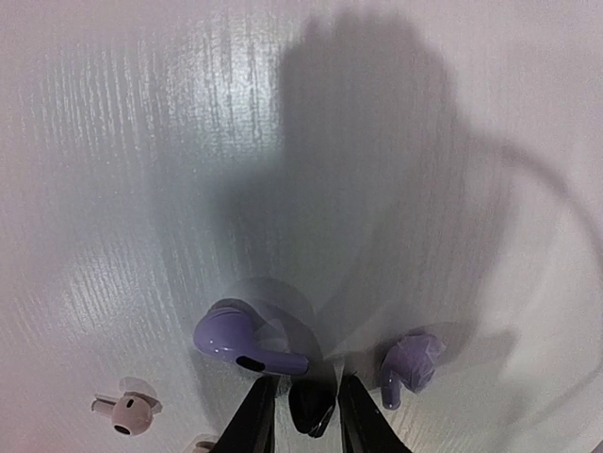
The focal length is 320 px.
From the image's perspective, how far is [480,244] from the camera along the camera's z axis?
0.079m

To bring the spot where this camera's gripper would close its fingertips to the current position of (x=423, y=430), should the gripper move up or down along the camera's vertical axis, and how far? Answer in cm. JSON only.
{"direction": "down", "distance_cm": 3.5}

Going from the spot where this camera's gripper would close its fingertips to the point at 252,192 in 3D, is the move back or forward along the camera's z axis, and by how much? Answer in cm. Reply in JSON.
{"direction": "back", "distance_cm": 2.0}

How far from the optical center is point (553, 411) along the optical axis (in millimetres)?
120

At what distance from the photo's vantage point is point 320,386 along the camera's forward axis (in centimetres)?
9.5

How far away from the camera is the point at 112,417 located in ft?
0.289

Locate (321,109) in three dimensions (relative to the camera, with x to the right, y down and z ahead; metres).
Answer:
(0.004, -0.025, 0.067)

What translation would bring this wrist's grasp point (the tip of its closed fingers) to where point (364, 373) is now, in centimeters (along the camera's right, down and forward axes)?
(1.8, -0.6, 0.1)

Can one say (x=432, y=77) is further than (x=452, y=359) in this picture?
No

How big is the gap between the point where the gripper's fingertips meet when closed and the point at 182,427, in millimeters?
60

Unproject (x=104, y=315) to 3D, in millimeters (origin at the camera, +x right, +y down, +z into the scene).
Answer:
(-63, 29, 86)

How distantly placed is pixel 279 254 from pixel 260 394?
0.130 feet

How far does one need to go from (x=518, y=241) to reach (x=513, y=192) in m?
0.016

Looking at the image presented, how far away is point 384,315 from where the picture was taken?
8.6 centimetres

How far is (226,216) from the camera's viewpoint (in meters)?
0.075

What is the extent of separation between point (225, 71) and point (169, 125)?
0.059ft

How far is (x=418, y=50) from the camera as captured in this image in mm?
62

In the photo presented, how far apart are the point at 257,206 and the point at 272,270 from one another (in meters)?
0.017

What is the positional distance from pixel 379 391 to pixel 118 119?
0.112 metres

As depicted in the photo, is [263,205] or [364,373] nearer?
[263,205]

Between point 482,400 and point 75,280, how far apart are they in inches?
6.23

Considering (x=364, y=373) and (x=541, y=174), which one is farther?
(x=364, y=373)

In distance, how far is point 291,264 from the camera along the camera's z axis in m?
0.080

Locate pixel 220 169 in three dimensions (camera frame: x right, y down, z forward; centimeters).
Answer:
(-1.9, -1.3, 7.1)

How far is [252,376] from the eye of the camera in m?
0.094
